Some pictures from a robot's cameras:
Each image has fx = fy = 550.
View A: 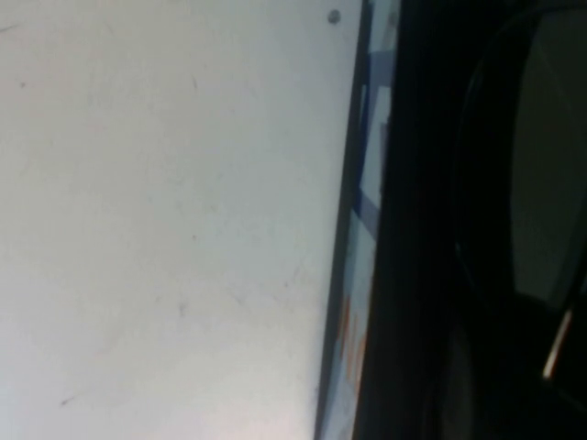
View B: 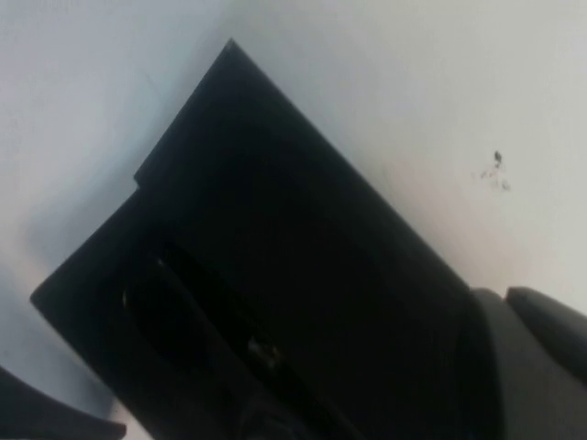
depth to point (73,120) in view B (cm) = 29.7
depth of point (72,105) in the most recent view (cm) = 29.7
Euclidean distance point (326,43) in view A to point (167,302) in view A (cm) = 8.3
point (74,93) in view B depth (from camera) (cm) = 29.7
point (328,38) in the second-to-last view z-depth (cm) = 14.2
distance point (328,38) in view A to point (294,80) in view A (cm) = 1.3
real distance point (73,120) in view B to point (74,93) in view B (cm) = 1.5
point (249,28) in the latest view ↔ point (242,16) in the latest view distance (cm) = 0.8
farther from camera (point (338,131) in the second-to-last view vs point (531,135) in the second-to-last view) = point (338,131) in the second-to-last view
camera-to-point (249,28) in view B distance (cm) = 28.0
